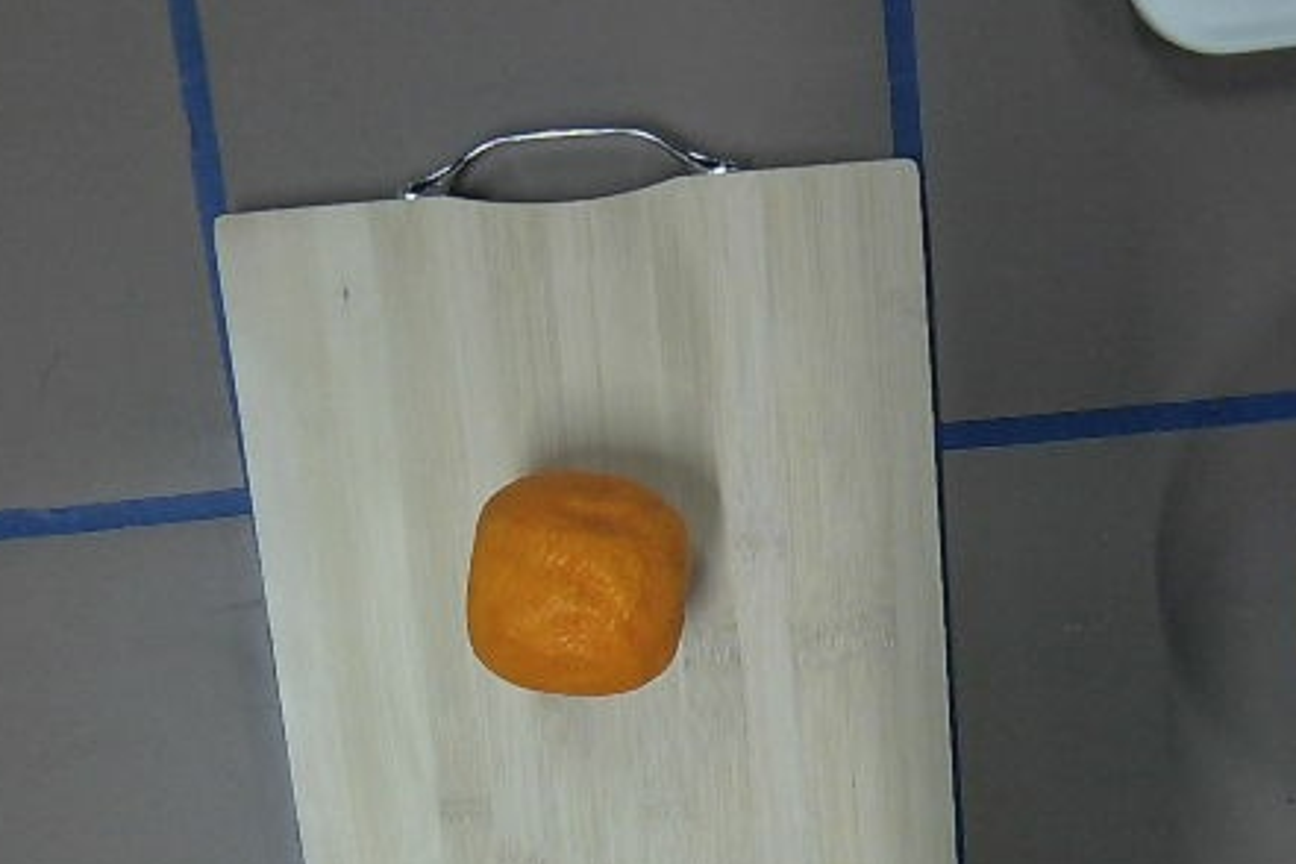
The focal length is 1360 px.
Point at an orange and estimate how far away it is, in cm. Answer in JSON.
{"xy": [583, 553], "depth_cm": 42.1}
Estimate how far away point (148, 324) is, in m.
0.477
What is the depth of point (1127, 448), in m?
0.478
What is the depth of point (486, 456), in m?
0.473
